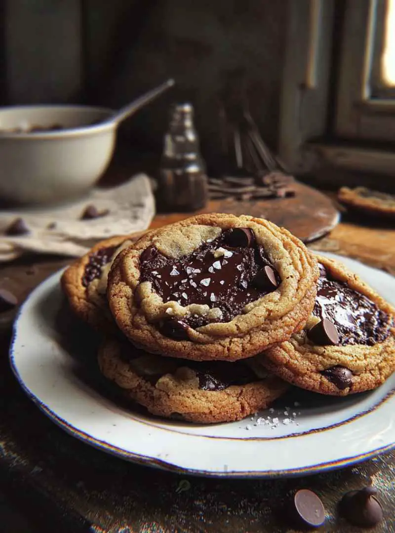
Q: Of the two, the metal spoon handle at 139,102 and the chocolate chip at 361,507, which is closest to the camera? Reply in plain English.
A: Looking at the metal spoon handle at 139,102 and the chocolate chip at 361,507, what sits nearer the lens is the chocolate chip.
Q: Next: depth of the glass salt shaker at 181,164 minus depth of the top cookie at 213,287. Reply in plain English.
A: The depth of the glass salt shaker at 181,164 exceeds that of the top cookie at 213,287 by 28.1cm.
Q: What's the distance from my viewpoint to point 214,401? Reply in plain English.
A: From the look of it, point 214,401 is 38.0cm from the camera.
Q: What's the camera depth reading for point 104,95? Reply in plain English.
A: The distance from the camera to point 104,95 comes out to 98.1cm.
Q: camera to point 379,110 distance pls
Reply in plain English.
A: Relative to the camera, point 379,110 sits at a depth of 73.7cm.
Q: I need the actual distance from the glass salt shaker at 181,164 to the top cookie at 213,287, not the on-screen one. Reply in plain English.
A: Measured in 3D, the distance from the glass salt shaker at 181,164 to the top cookie at 213,287 is 29.6cm.
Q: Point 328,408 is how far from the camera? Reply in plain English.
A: The photo places point 328,408 at a depth of 39.0cm.
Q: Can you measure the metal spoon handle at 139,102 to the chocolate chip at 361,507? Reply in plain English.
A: The segment joining the metal spoon handle at 139,102 and the chocolate chip at 361,507 has a length of 44.5cm.
